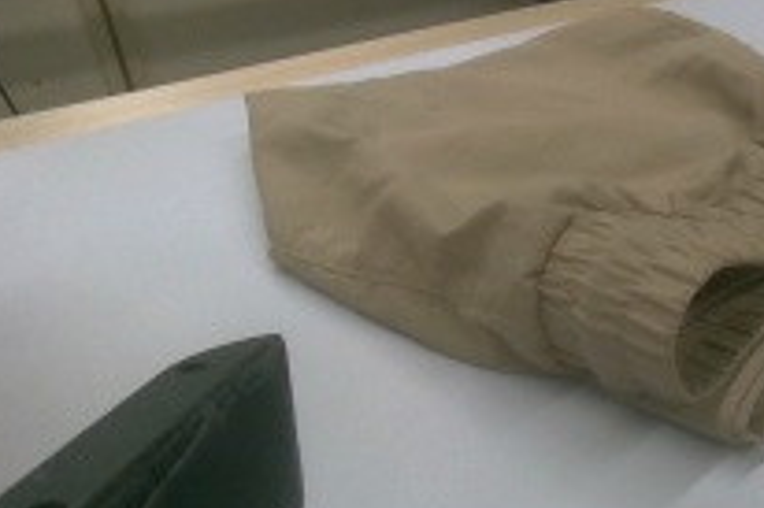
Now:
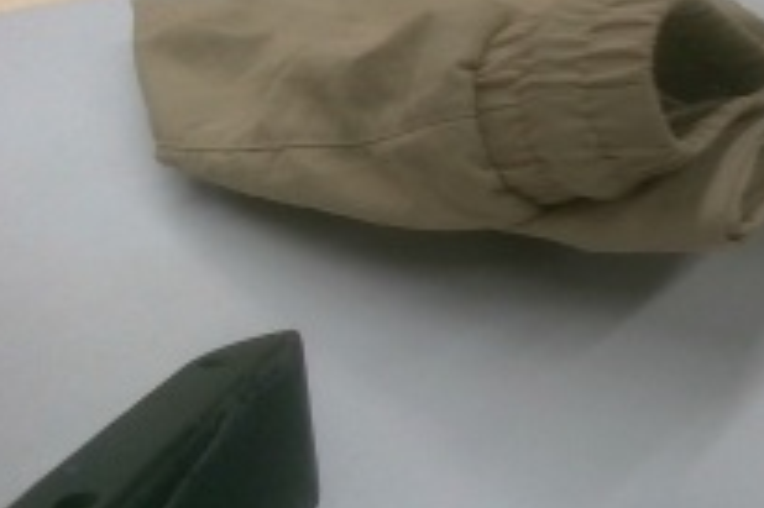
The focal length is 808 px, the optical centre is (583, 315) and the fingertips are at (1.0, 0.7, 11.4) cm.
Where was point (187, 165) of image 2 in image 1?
[296, 270]
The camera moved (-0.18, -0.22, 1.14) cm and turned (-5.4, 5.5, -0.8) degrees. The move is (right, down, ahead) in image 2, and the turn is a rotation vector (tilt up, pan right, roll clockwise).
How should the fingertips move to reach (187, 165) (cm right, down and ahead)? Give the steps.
Match in image 1: (296, 270)
Lens distortion: too large to triangulate
Depth by eye ≈ 24.7 cm
Right of the camera = (x − centre x) × depth ÷ focal length = (187 − 583) × 24.7 ÷ 808 = -12.1 cm
Down from the camera = (y − centre y) × depth ÷ focal length = (165 − 315) × 24.7 ÷ 808 = -4.6 cm
Offset = (right, down, depth) − fingertips = (-12.1, -4.6, 24.7) − (1.0, 0.7, 11.4) = (-13.1, -5.3, 13.3) cm
Would closing now pinch that exact spot? no
